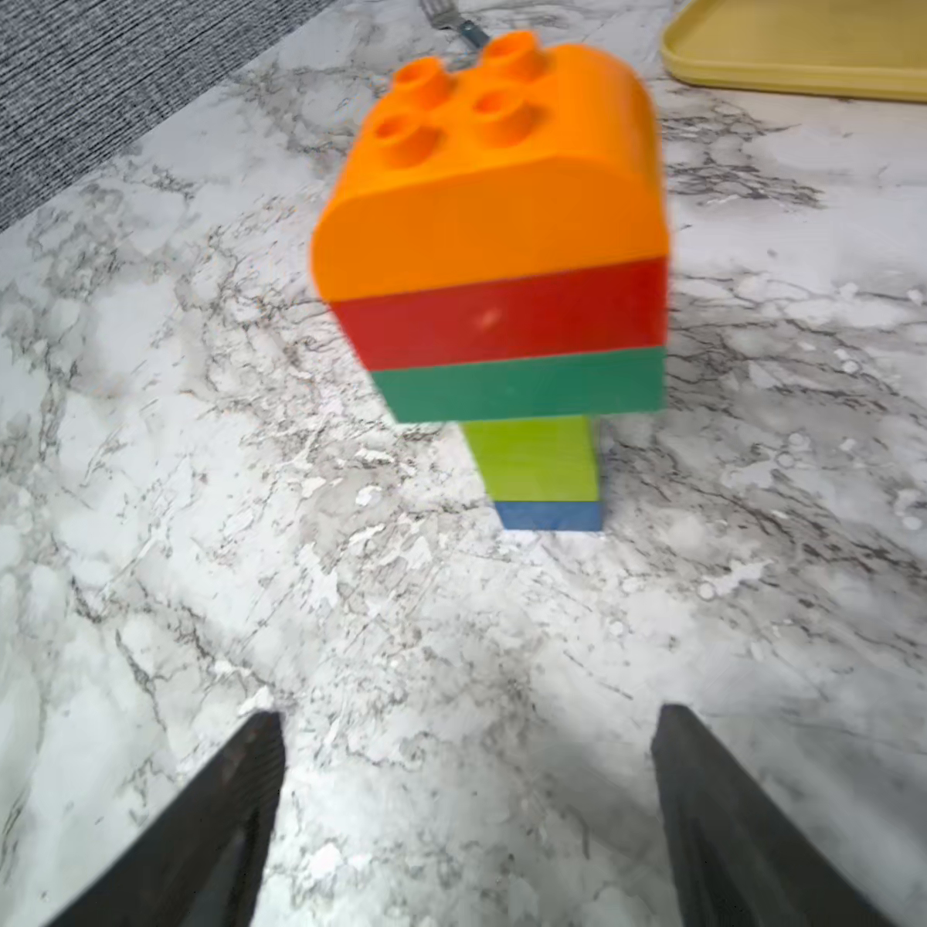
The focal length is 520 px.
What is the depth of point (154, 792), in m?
0.16
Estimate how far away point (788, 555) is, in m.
0.15
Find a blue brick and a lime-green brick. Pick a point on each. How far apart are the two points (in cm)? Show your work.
Blue brick: pixel (526, 516), depth ≈ 16.5 cm
Lime-green brick: pixel (537, 455), depth ≈ 13.4 cm
Offset in the image plane ≈ 1.8 cm
Depth offset = 16.5 - 13.4 = 3.1 cm
Distance = √(offset in the image plane² + depth offset²) = √(1.8² + 3.1²) = 3.6 cm
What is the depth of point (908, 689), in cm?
12.3
